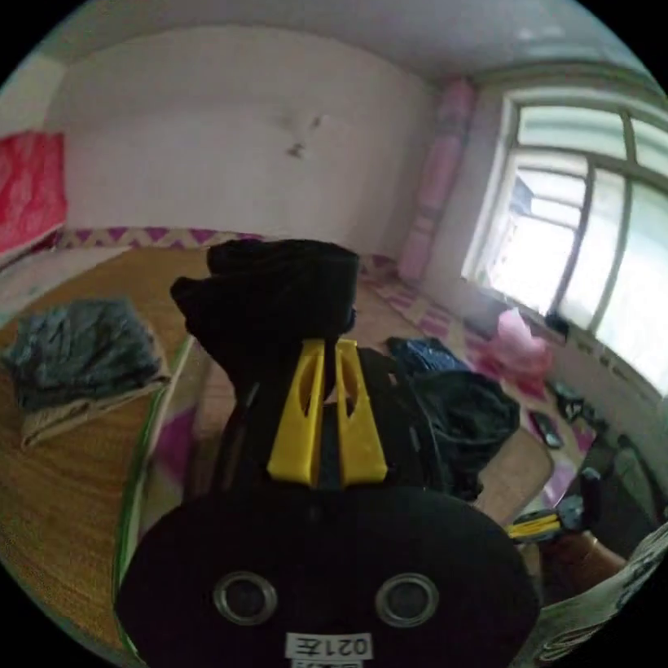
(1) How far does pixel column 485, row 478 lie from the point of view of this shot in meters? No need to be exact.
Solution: 0.5 m
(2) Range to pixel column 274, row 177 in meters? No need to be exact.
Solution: 1.9 m
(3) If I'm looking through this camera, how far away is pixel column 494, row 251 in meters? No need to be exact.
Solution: 1.8 m
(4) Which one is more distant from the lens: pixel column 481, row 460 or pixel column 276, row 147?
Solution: Pixel column 276, row 147
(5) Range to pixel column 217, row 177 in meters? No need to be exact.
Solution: 1.7 m
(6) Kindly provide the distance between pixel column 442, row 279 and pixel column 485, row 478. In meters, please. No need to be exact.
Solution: 2.0 m
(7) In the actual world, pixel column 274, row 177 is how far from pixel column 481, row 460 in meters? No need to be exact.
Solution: 2.5 m
